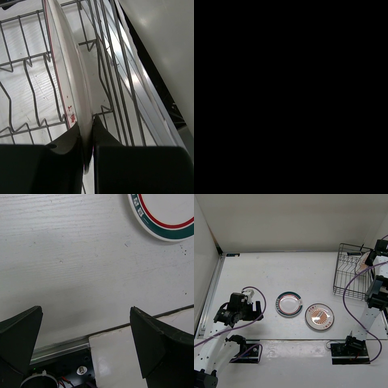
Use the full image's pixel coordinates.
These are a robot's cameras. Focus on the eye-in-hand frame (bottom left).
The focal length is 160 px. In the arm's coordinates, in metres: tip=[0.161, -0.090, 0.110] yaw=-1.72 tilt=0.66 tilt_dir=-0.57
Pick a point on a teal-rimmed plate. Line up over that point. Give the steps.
Teal-rimmed plate: pixel (174, 214)
Spot straight below the gripper: (67, 285)
Error right in the image: about 0.174 m
Error up in the image: about 0.106 m
Image right, in the arm's axes = (cos(yaw), sin(yaw)) = (cos(-1.72), sin(-1.72)) = (-0.149, -0.989)
Image up, in the arm's axes = (-sin(yaw), cos(yaw)) = (0.989, -0.149)
Move = error right * image right + error up * image up = 0.174 * (-0.149, -0.989) + 0.106 * (0.989, -0.149) = (0.079, -0.188) m
Target = tip + move = (0.161, -0.090) + (0.079, -0.188) = (0.240, -0.278) m
Length of the move = sqrt(0.079^2 + (-0.188)^2) = 0.204 m
Lined up before moving (within 0.02 m)? 0.204 >= 0.02, so no
